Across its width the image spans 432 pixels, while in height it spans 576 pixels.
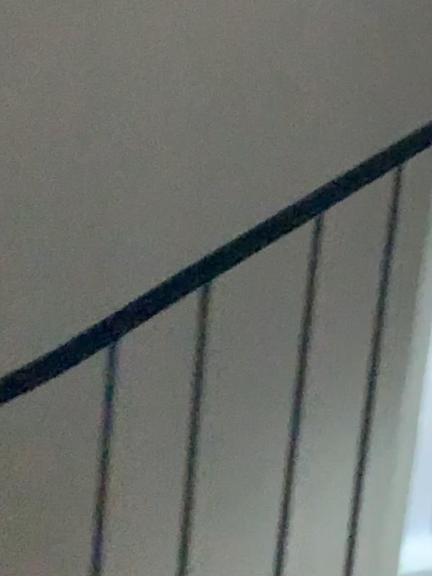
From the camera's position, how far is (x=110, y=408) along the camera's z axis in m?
1.98

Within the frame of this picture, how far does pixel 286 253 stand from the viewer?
1.99 meters

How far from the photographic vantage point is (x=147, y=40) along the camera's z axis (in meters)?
1.80

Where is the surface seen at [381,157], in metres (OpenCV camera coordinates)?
(0.25, -0.20, 1.72)

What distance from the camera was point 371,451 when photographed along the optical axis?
2234 mm

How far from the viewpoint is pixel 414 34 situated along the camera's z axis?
197cm

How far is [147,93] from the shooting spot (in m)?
1.83

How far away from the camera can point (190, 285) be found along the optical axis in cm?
190

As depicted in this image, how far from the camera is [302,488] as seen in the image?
7.15ft

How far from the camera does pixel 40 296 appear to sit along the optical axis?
187 centimetres
